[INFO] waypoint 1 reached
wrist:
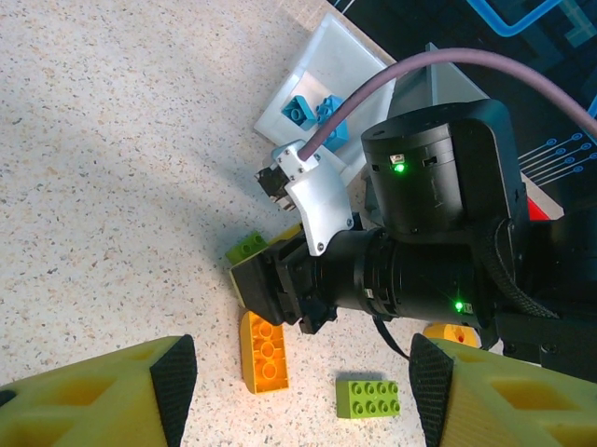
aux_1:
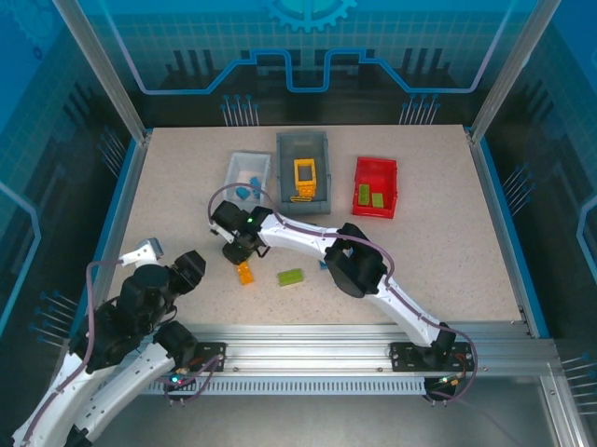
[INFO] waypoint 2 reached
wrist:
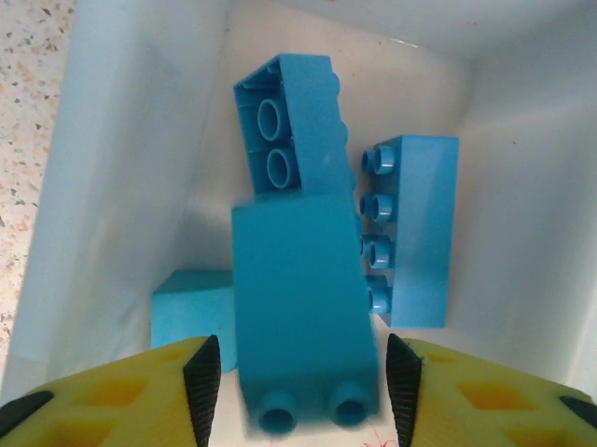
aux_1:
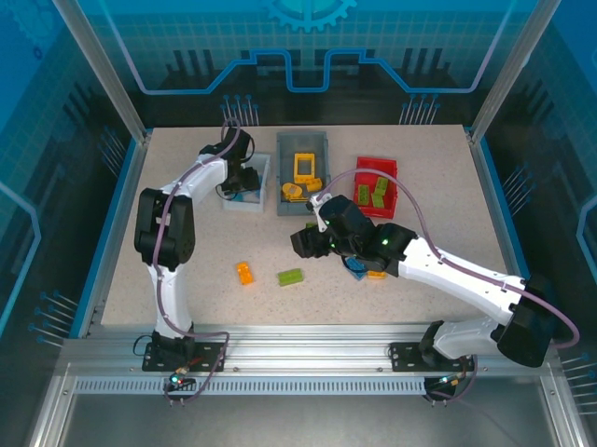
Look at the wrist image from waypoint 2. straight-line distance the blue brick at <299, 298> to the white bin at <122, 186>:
4 cm
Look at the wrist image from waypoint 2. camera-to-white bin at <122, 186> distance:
8 cm
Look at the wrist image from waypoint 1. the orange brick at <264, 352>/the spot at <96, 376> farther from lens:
the orange brick at <264, 352>
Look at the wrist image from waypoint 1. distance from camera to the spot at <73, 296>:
25 cm
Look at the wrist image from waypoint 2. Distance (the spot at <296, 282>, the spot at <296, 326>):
1 cm
